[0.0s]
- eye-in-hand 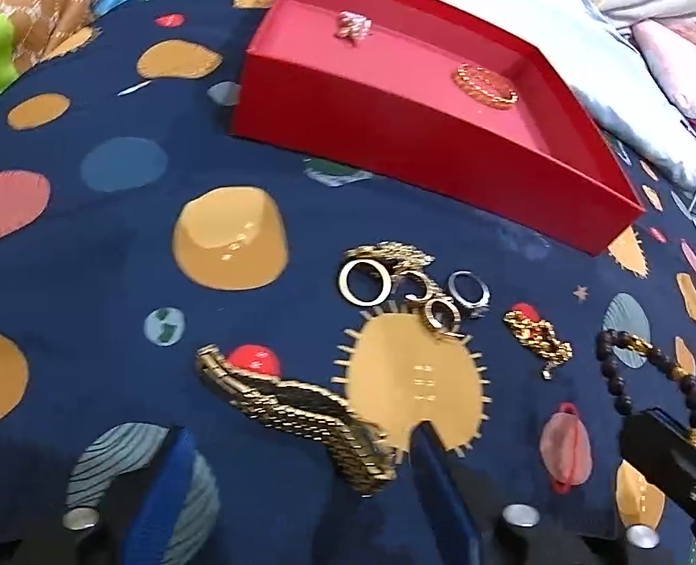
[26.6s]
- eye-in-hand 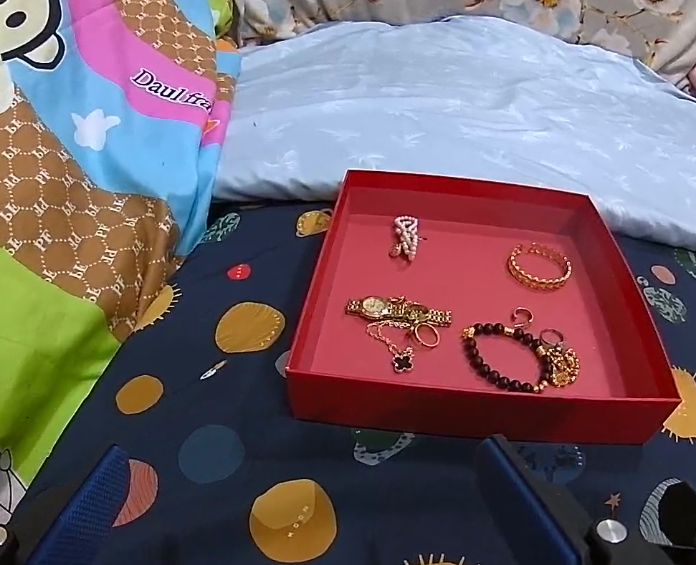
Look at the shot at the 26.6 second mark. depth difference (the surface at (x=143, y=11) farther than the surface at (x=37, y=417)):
27.3 cm
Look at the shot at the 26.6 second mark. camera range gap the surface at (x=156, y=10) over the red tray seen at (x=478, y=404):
29.9 cm
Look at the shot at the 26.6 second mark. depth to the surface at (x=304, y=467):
23.3 cm
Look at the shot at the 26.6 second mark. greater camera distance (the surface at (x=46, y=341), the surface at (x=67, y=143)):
the surface at (x=67, y=143)
